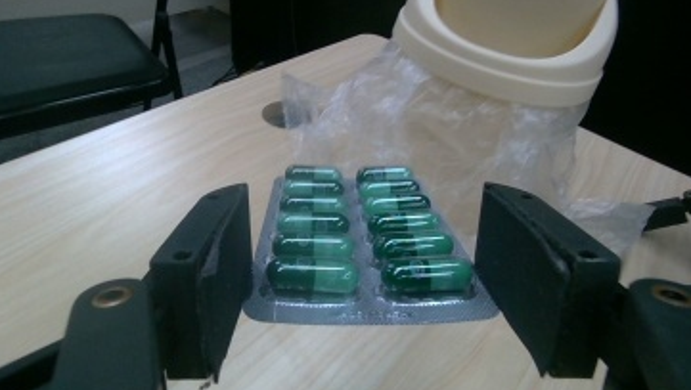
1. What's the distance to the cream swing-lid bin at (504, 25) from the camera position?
26.4 centimetres
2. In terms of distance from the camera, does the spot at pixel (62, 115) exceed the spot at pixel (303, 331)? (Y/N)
Y
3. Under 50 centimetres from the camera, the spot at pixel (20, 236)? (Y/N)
Y
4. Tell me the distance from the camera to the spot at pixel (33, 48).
84.7 centimetres
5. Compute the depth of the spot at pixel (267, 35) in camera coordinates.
146.2 centimetres
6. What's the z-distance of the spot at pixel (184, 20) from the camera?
205.7 centimetres
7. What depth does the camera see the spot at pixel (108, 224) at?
28.1 centimetres
